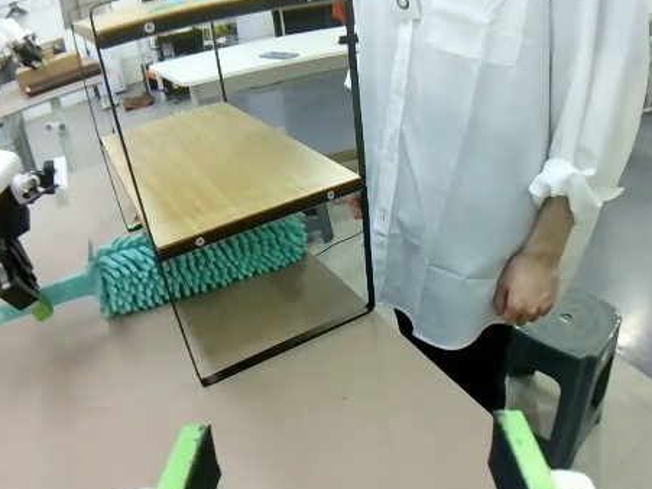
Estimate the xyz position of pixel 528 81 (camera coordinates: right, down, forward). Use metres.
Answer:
(0.218, -0.180, 0.520)

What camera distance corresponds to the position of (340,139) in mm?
3318

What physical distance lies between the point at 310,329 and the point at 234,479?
200mm

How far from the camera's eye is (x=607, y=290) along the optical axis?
1680 millimetres

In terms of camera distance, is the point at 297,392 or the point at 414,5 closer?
the point at 297,392

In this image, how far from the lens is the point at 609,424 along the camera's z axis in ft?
3.883

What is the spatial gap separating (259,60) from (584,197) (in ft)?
5.499

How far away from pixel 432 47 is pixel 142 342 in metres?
0.472

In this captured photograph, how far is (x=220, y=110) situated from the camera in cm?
75.3

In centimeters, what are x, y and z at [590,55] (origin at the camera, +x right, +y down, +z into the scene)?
(26.7, -19.6, 46.1)

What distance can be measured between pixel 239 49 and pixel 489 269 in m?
1.983

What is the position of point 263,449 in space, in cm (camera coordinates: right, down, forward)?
(-5.5, 17.8, 42.7)

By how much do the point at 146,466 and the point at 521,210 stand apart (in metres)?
0.486

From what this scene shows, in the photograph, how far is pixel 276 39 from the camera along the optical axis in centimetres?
236.6

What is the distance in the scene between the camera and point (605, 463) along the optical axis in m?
1.083

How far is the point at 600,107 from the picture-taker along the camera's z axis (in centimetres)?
47.6

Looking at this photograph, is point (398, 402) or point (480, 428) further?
point (398, 402)

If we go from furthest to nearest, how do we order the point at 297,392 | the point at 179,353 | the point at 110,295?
the point at 110,295 > the point at 179,353 > the point at 297,392

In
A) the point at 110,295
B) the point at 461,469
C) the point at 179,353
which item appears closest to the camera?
the point at 461,469

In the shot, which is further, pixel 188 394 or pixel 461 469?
pixel 188 394

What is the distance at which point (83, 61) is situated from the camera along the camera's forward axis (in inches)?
89.56

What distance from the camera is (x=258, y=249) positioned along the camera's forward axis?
653mm

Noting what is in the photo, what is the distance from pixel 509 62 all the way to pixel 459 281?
0.283 meters
